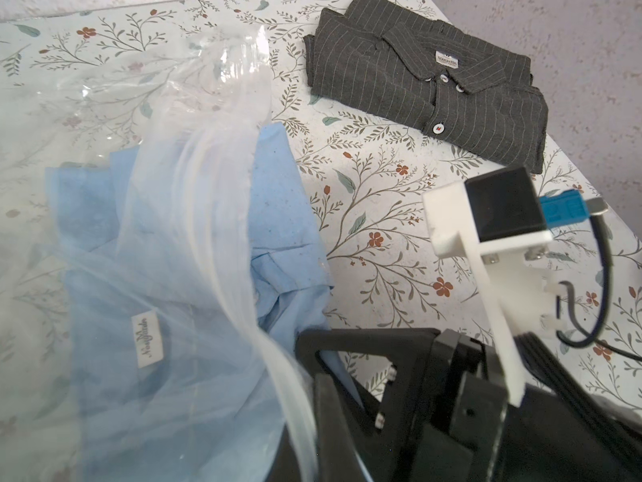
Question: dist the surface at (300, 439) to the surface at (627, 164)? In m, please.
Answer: That's roughly 0.526 meters.

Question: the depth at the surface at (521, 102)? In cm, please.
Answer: The depth is 34.2 centimeters.

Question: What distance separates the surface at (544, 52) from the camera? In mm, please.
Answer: 393 millimeters from the camera.

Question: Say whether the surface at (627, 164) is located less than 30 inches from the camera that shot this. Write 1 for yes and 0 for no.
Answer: 1

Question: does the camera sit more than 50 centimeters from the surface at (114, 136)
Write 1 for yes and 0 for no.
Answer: 0

